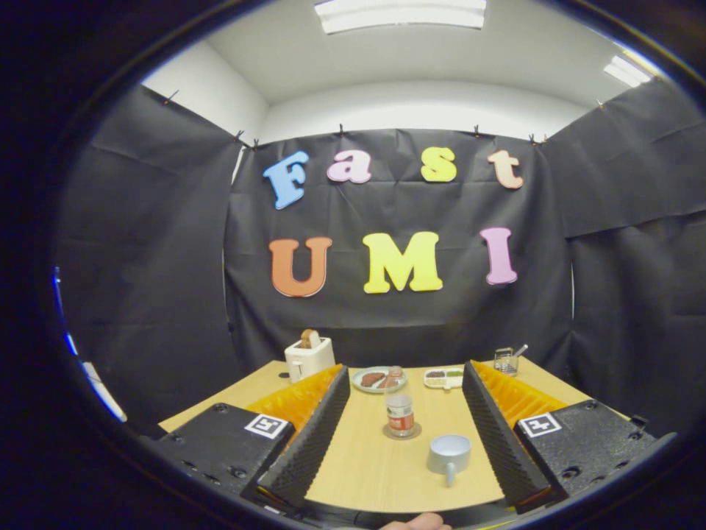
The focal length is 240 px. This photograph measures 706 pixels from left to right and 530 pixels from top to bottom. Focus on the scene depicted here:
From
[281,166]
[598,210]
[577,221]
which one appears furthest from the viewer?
[281,166]

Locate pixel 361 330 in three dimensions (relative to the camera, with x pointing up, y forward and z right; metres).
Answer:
(-0.323, 0.997, 0.029)

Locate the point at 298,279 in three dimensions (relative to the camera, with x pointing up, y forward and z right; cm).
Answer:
(-7.4, 108.5, -25.4)

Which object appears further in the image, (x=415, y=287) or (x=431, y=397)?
(x=415, y=287)

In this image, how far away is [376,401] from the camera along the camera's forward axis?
640 mm

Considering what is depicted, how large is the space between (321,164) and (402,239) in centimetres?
64.8

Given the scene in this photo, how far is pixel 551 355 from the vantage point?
78.3cm

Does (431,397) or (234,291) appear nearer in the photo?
(431,397)

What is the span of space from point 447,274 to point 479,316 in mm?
269

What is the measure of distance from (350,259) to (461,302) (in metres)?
0.538

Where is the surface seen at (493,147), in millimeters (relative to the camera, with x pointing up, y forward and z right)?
(784, 1008, 744)

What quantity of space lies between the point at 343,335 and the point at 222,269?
0.726 meters

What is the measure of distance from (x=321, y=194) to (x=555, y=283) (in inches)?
49.92

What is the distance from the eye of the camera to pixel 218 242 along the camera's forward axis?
108.3cm

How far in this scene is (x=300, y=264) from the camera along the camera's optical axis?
43.20 inches

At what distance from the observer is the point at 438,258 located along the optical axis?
99.8cm

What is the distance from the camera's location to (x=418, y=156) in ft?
3.550

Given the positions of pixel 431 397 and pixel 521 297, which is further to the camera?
pixel 521 297

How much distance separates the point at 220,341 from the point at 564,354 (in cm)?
175.5

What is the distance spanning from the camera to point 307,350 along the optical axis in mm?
777

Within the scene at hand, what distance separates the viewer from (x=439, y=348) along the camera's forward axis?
0.930 m

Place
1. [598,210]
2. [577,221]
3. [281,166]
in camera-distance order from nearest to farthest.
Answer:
[598,210], [577,221], [281,166]

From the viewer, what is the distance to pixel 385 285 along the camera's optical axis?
1019 millimetres
